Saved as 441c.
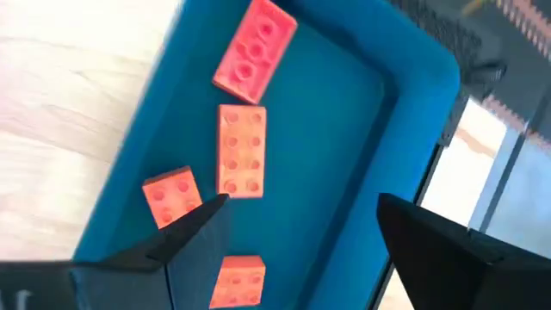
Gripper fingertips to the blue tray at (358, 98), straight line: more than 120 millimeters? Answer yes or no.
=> yes
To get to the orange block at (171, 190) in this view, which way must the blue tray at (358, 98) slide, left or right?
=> left
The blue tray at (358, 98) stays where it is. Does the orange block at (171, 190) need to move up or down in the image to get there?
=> up
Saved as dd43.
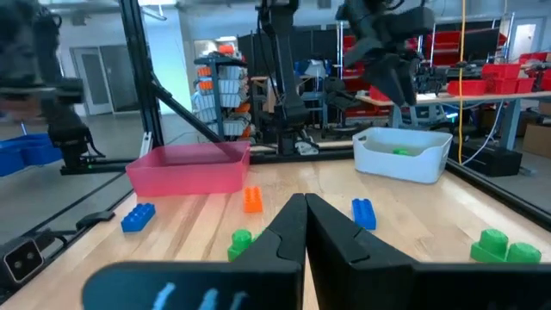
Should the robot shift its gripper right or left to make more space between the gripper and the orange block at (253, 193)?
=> right
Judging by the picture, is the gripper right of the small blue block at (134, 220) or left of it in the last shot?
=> right
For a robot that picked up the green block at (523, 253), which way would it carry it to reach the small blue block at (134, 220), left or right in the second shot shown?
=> left
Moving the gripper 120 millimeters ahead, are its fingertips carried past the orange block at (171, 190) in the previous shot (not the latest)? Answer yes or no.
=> yes
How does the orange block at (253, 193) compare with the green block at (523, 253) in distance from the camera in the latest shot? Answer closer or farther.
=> farther
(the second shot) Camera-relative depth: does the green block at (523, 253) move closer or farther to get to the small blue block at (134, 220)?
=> farther
